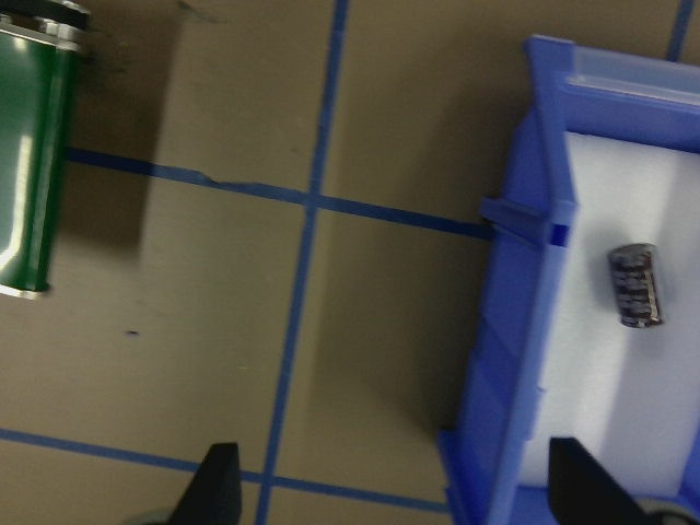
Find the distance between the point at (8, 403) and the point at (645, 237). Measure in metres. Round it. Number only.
0.53
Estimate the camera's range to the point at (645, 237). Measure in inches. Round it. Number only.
15
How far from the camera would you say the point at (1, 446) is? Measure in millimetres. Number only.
426
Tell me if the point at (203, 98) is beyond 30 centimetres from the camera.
yes
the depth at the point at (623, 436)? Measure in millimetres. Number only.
418
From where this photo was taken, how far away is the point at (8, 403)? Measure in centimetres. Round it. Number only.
42
